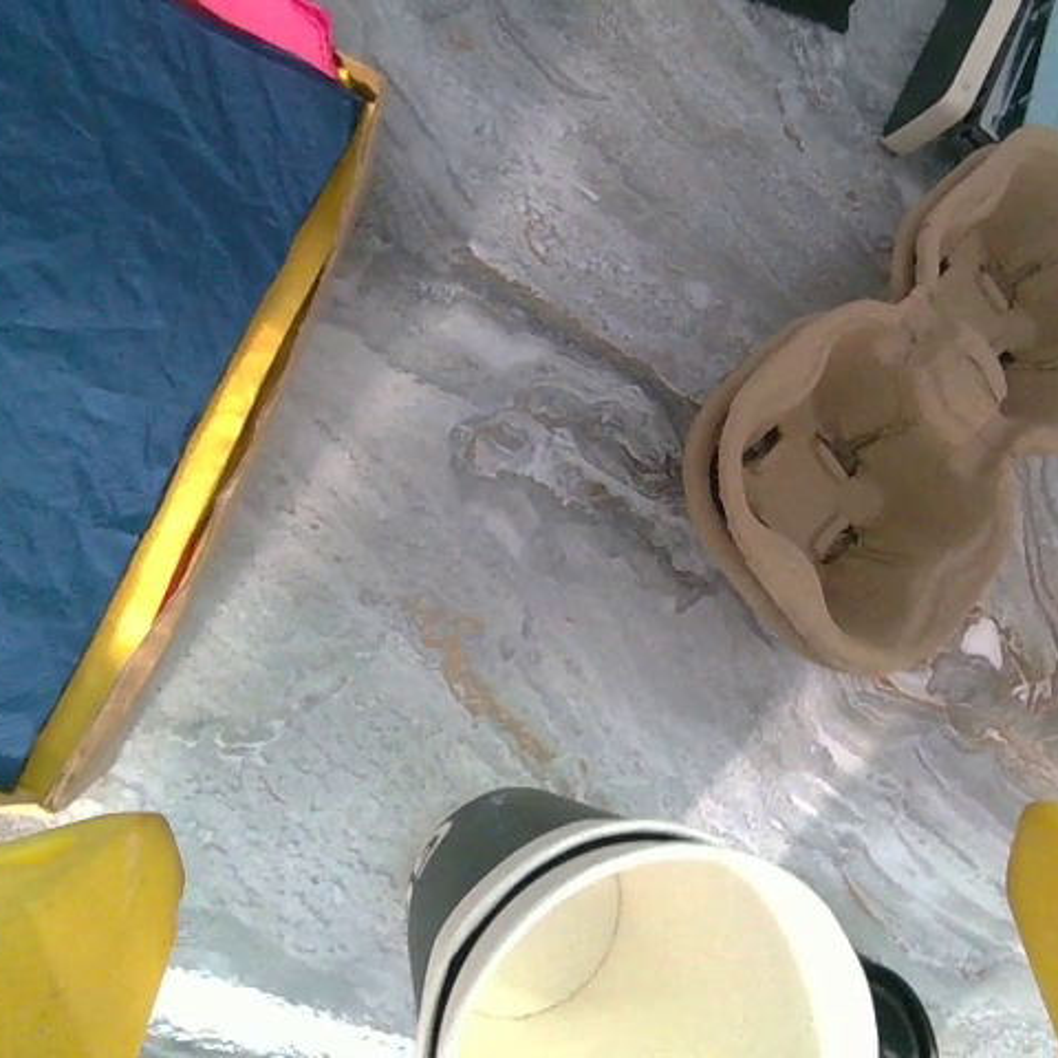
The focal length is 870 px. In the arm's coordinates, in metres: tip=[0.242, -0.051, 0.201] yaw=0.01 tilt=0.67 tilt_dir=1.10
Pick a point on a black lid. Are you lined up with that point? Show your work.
Black lid: at (911, 1019)
Spot straight below the gripper: (384, 720)
Offset right in the image ~ 0.171 m
Offset up in the image ~ -0.102 m
Image right, in the arm's axes = (cos(yaw), sin(yaw)) = (cos(0.01), sin(0.01)) = (1.000, 0.010)
Image up, in the arm's axes = (-sin(yaw), cos(yaw)) = (-0.010, 1.000)
Move = offset right * image right + offset up * image up = 0.171 * (1.000, 0.010) + (-0.102) * (-0.010, 1.000) = (0.172, -0.100) m
New position = tip + move = (0.242, -0.051) + (0.172, -0.100) = (0.414, -0.151) m
Distance to move = sqrt(0.172**2 + (-0.100)**2) = 0.199 m
Lined up (within 0.02 m)? 0.199 >= 0.02, so no
